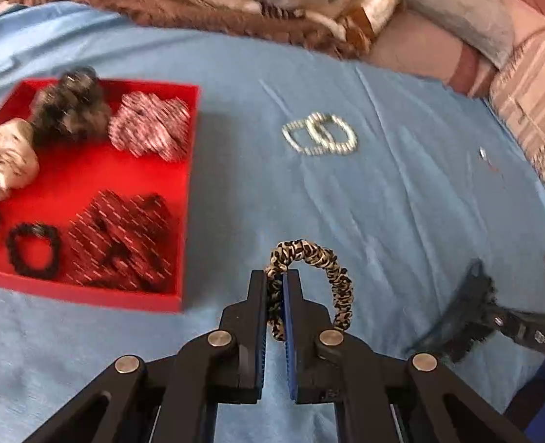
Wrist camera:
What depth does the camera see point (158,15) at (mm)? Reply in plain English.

Point (158,15) sits 425 mm from the camera.

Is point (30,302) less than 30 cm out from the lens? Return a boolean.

True

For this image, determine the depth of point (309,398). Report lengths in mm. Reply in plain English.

From the lens, point (309,398) is about 68 mm away.

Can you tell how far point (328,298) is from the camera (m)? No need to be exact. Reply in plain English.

In this image, the depth of point (328,298) is roughly 0.24 m.

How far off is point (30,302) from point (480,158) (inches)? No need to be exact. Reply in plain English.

Straight-line distance, point (480,158) to point (30,302): 26 in.

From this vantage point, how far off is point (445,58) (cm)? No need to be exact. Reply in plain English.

The distance between the lens and point (445,58) is 55 cm.

